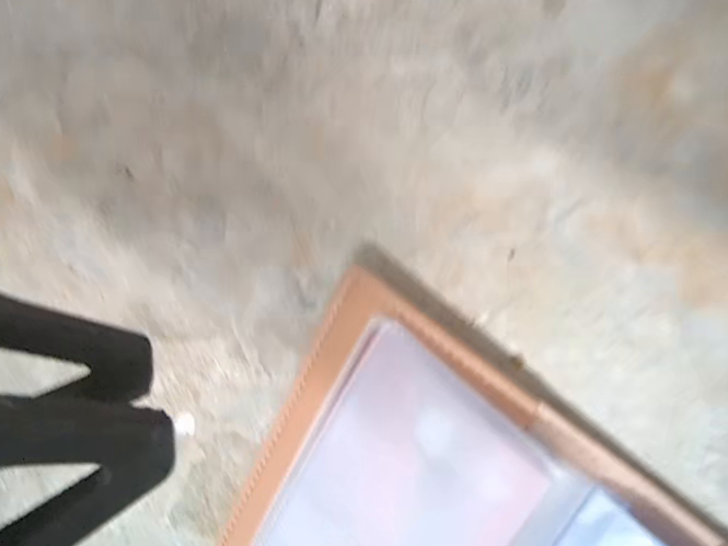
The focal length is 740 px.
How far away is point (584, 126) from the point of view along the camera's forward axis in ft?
0.579

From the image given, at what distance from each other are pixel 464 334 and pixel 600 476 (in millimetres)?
44

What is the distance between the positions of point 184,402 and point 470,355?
0.107 metres

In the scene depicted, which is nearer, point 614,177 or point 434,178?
point 614,177

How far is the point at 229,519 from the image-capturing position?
24.7cm

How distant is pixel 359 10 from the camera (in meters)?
0.200

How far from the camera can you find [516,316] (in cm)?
19.1

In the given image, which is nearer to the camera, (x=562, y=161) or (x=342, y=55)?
(x=562, y=161)

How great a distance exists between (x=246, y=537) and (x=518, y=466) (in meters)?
0.094

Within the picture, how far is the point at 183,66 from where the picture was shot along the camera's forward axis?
0.233 meters

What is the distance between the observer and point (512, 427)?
0.186 metres

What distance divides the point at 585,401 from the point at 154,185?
0.149 m

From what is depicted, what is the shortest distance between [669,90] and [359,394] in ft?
0.344

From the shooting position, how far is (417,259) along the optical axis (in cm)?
20.2

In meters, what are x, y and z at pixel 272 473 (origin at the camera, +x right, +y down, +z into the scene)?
(-0.030, 0.056, 0.228)

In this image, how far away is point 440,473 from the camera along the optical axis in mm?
197

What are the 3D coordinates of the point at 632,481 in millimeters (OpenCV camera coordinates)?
(60, 44, 183)

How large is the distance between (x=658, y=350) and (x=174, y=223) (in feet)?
0.492

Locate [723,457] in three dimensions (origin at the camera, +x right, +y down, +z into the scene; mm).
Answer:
(76, 37, 173)

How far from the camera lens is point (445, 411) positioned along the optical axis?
0.195 metres
